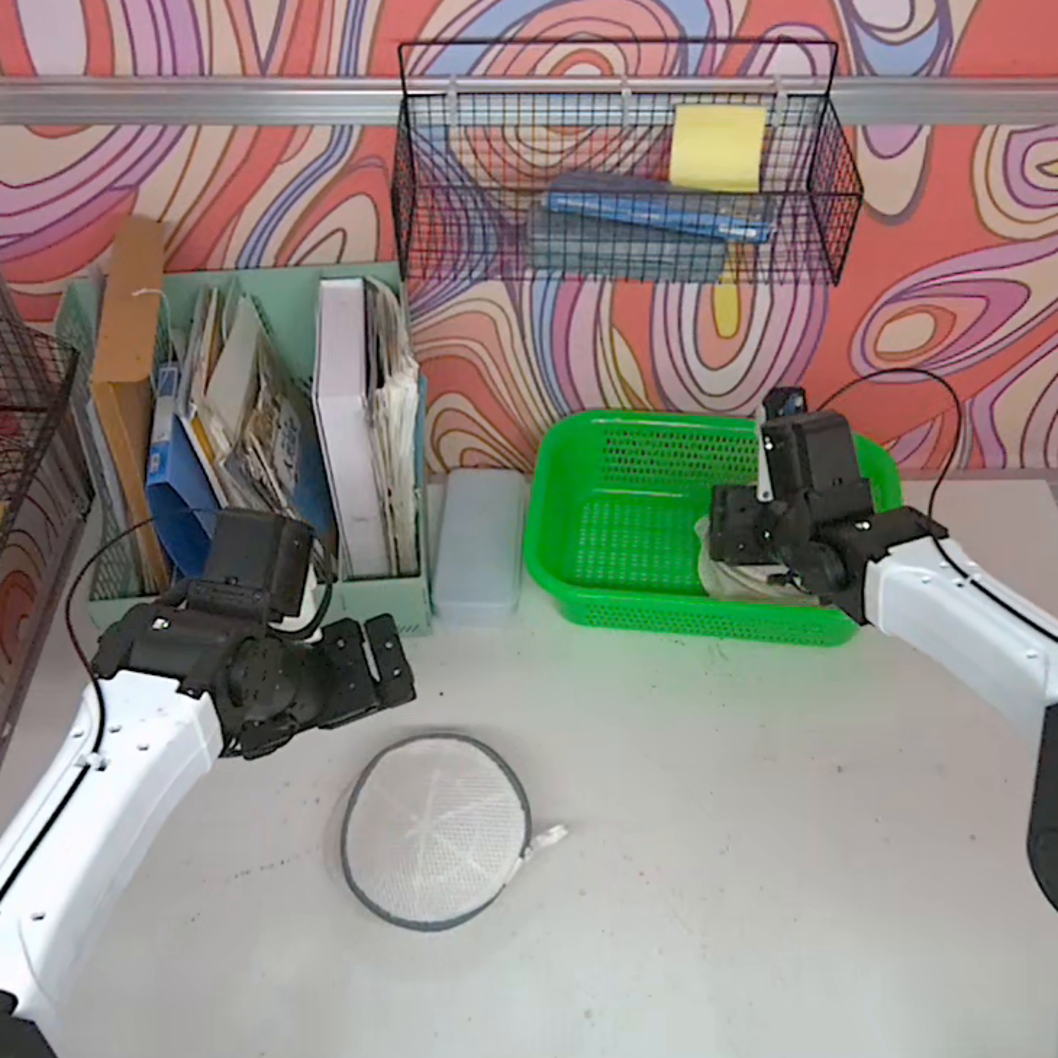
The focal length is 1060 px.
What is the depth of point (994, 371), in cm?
116.6
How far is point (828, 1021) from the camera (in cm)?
84.8
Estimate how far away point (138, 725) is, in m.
0.52
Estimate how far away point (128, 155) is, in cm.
97.0
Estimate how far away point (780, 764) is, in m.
1.01
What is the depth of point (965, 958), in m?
0.90
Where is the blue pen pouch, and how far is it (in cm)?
(623, 205), 89.2 cm
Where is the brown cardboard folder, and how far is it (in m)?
(131, 351), 0.858 m
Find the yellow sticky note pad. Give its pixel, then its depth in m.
(715, 148), 0.905 m
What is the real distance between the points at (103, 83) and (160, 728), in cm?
65.7
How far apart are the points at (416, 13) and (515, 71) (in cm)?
9.4
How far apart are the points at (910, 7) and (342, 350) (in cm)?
56.3
